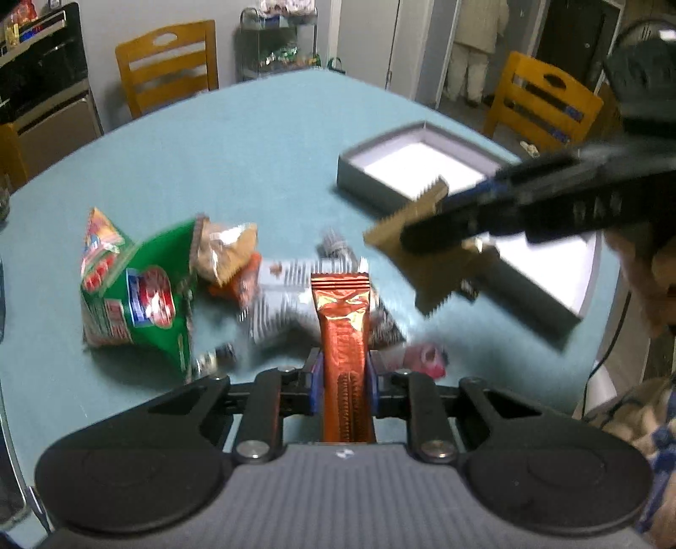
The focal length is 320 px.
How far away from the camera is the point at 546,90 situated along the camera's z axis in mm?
775

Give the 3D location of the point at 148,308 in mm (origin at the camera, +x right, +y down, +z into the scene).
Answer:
(-120, 18, 166)

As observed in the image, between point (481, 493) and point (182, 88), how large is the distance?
1419mm

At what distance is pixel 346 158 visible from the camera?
31.5cm

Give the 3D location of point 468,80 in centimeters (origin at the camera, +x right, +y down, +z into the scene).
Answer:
(121.8, -190.4, 235.6)

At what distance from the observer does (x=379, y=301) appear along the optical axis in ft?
0.79

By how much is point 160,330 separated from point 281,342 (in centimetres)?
8.7

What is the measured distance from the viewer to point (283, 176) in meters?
0.35

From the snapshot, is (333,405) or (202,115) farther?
(202,115)

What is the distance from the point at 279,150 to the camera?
1.262ft

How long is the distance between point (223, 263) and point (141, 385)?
4.49 inches

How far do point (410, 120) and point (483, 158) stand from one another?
6.92 inches

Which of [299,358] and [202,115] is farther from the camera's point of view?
[202,115]

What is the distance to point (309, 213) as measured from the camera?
12.20 inches

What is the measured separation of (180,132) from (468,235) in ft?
1.58

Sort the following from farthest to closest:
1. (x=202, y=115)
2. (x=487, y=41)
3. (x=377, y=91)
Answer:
1. (x=487, y=41)
2. (x=377, y=91)
3. (x=202, y=115)

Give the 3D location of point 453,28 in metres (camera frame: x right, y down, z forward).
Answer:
(0.859, -1.932, 1.698)

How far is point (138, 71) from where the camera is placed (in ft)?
2.63

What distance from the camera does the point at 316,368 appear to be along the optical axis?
11.9 cm

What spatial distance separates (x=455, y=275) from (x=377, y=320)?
77 millimetres

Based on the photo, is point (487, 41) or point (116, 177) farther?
point (487, 41)

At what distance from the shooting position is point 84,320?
0.552 ft

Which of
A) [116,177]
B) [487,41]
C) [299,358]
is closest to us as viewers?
[299,358]
